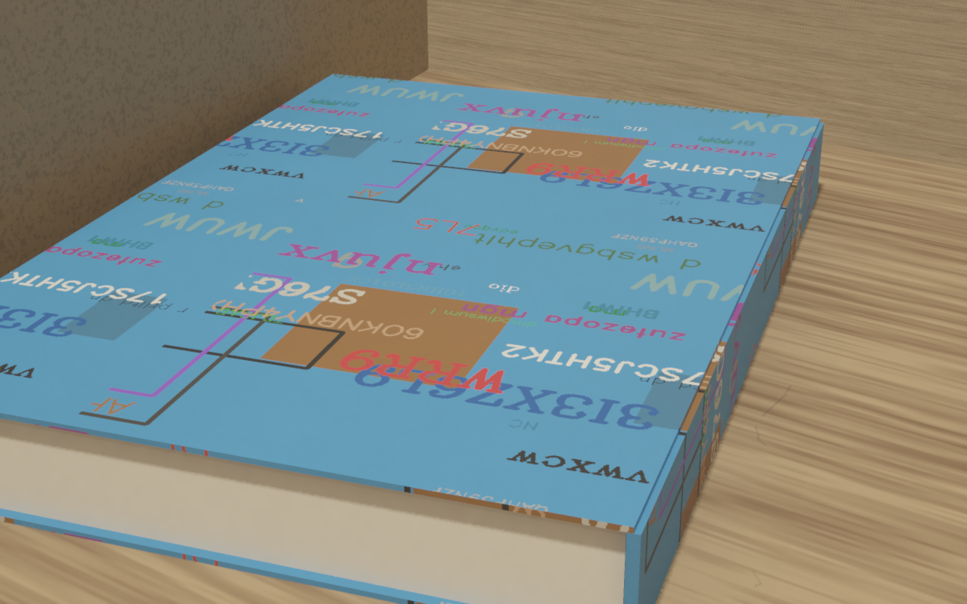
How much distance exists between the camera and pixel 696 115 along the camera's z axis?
14.40 inches

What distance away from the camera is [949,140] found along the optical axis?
7.888 feet

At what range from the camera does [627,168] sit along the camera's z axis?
32.9 cm

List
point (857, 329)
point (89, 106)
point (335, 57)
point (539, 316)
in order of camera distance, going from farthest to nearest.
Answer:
point (335, 57), point (89, 106), point (857, 329), point (539, 316)

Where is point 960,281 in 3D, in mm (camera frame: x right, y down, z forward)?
(105, -4, 321)

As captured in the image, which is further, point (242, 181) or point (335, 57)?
point (335, 57)

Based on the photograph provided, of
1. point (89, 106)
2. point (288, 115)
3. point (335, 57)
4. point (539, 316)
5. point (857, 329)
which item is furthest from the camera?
point (335, 57)

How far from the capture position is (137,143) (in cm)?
34.1

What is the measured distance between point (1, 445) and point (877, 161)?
0.832 feet

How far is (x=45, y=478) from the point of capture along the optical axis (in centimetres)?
23.1

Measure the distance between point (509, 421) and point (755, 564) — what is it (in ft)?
0.142

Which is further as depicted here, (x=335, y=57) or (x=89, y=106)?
(x=335, y=57)

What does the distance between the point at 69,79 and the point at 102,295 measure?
0.070 m

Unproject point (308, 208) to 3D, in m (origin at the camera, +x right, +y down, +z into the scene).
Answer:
(-0.037, -0.020, 0.307)

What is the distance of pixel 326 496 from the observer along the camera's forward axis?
0.701 feet

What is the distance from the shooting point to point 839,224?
353 millimetres

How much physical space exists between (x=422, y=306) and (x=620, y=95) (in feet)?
7.973

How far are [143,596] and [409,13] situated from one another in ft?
0.929

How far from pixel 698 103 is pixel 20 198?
2.370 m

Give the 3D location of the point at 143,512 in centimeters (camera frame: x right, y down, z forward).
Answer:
(-5.3, 3.3, 22.7)

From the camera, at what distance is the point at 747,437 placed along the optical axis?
0.259 m

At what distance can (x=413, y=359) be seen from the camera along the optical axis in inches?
9.53
